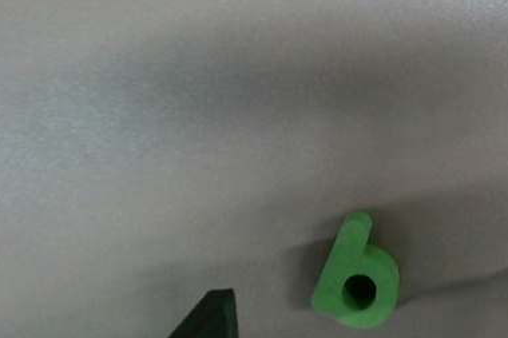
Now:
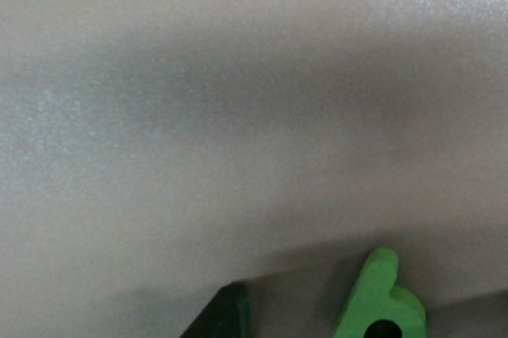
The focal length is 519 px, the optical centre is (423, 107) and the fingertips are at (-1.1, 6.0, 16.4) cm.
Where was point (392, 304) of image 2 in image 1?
[366, 261]
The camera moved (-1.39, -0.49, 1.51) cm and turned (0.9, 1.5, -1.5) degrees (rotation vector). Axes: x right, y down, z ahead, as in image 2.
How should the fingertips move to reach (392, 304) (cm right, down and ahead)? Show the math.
Match in image 1: (366, 261)
Lens distortion: small
With the camera's turn undone = (366, 261) rotated by (-0.9, -1.5, 1.5) degrees = (348, 269)
Disparity in x = 348 − 392 = -44 px
Pixels from centre = 348 − 423 = -75 px
Depth = (focal length × move right − pixels from centre × move ahead) ÷ disparity = (519 × (-1.39) − (-75) × 1.51) ÷ (-44) = (-721.41 − (-113.25)) ÷ (-44) = -608.16 ÷ (-44) = 13.8 cm
Right of the camera = (x − centre x) × depth ÷ focal length = (392 − 423) × 13.8 ÷ 519 = -0.8 cm
Down from the camera = (y − centre y) × depth ÷ focal length = (304 − 107) × 13.8 ÷ 519 = 5.2 cm
From the fingertips = (right, down, depth) − fingertips = (-0.8, 5.2, 13.8) − (-1.1, 6.0, 16.4) = (0.3, -0.8, -2.6) cm
Between the fingers? yes
